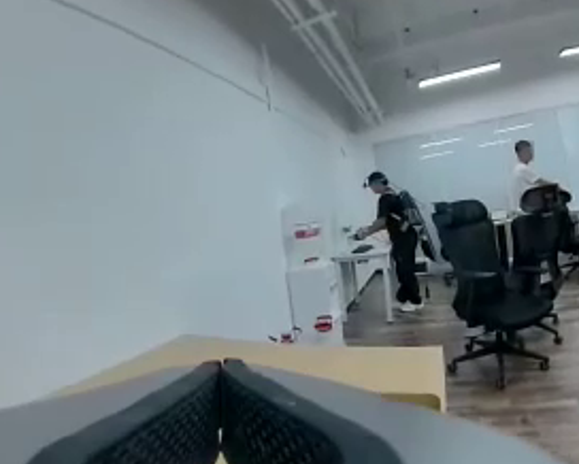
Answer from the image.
(1) Along the viewing direction, how far away is the spot at (318, 318) in m? Leave out the unit.
Solution: 2.05
(2) Depth estimate for the spot at (343, 18), please. In m, please. Leave out the unit.
Solution: 3.39
(3) In this picture, how far from the camera is the spot at (356, 73) in m? Leave out the unit.
Solution: 3.13
(4) farther from camera: the spot at (150, 26) than the spot at (426, 111)? Yes or no?
Solution: No
